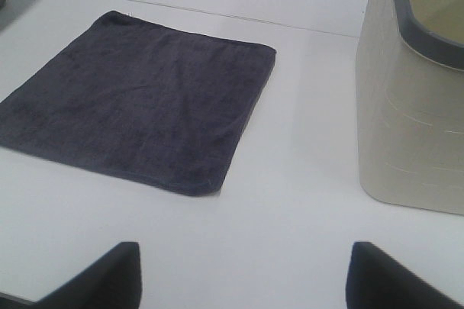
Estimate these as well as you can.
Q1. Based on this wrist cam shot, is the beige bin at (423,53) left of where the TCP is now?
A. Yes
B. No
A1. B.

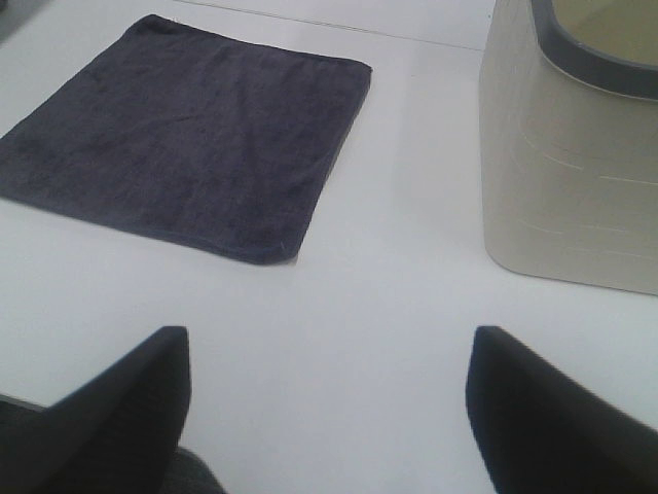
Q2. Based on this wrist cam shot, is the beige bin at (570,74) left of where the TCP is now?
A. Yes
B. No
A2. B.

